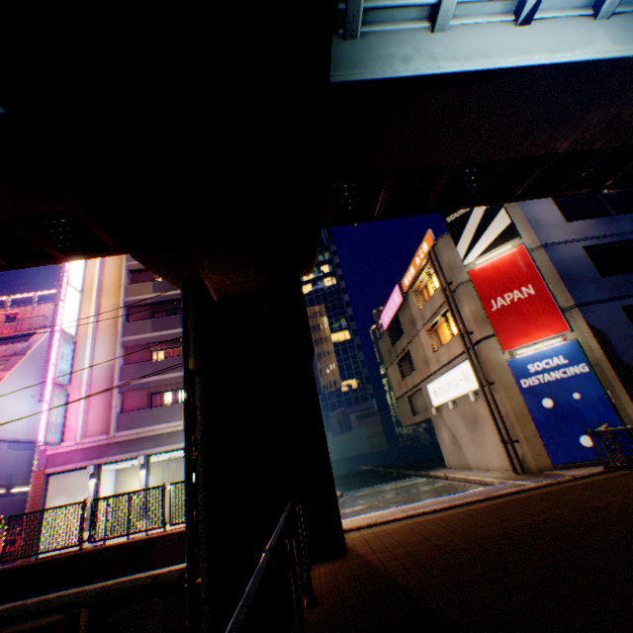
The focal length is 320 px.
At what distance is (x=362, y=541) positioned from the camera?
735 cm

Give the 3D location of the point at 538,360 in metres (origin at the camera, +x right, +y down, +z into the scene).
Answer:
(9.30, 1.84, 13.26)

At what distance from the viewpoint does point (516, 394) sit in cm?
1362

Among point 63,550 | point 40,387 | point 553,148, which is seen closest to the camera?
point 553,148

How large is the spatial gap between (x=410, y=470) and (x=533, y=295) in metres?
16.2

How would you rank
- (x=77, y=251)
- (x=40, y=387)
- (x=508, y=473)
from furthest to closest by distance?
(x=40, y=387) → (x=508, y=473) → (x=77, y=251)

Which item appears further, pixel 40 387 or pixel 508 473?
pixel 40 387

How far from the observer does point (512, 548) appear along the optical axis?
5.22 meters

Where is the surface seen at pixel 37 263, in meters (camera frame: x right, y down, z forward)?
(-8.92, -1.69, 10.10)

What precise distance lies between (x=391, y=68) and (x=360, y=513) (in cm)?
1421

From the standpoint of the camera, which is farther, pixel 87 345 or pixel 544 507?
pixel 87 345

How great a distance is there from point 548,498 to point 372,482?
57.0ft

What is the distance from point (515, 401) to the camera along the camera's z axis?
44.6ft

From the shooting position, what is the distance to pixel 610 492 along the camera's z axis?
725 cm

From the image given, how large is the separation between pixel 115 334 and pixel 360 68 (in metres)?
23.0

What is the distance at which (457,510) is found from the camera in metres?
8.37

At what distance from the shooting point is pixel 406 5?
585 centimetres

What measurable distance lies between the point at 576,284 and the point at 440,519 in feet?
37.5

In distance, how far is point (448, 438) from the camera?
65.8 feet

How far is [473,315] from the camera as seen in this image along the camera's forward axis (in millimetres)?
15422

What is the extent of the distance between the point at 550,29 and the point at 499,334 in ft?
36.3

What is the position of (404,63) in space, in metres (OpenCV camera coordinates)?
(1.58, -4.56, 5.71)
